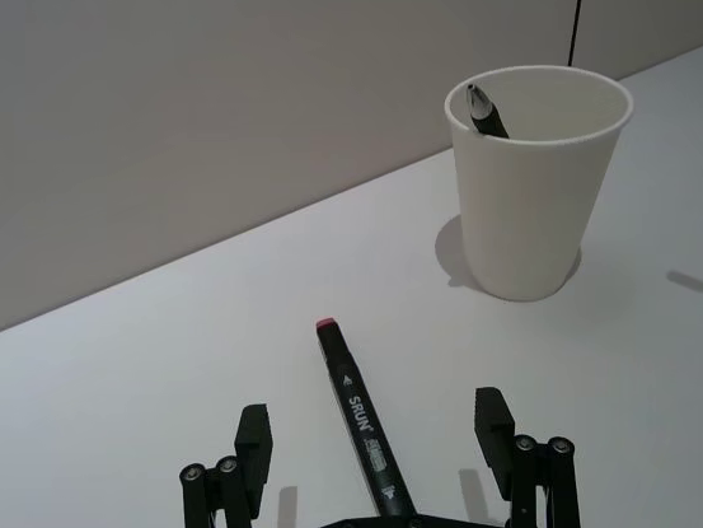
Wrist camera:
Input: Tell me the width of the pen holder in the real world.
A) 38 mm B) 19 mm C) 75 mm
Output: C
Input: What is the length of the pen holder at its widest or tallest, whichever is longer?
A) 85 mm B) 122 mm
Output: B
Input: depth from camera for the pen holder
A) 117 mm B) 453 mm C) 59 mm D) 230 mm
Output: D
